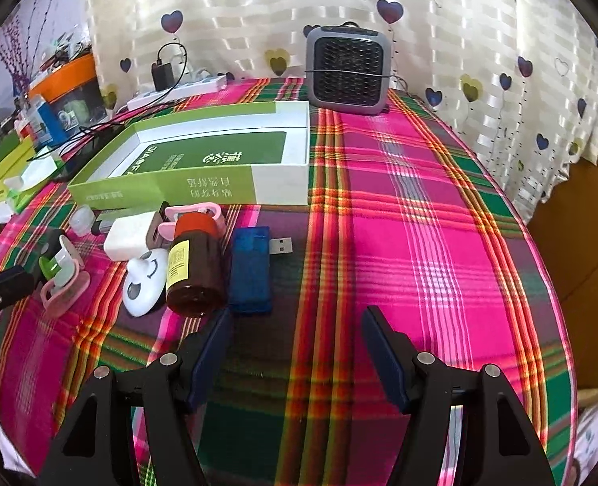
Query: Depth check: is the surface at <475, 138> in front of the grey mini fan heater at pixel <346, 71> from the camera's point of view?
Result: Nope
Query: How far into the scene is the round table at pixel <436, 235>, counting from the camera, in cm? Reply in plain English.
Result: From the lens, the round table at pixel <436, 235> is about 16.0 centimetres away.
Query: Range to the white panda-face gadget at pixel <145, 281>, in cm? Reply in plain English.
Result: The depth of the white panda-face gadget at pixel <145, 281> is 11.2 centimetres.
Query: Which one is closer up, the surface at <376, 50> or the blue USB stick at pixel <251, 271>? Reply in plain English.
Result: In the depth comparison of the surface at <376, 50> and the blue USB stick at pixel <251, 271>, the closer one is the blue USB stick at pixel <251, 271>.
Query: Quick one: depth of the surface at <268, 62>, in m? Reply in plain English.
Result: The surface at <268, 62> lies at roughly 0.466 metres from the camera.
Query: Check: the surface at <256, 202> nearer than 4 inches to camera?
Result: Nope
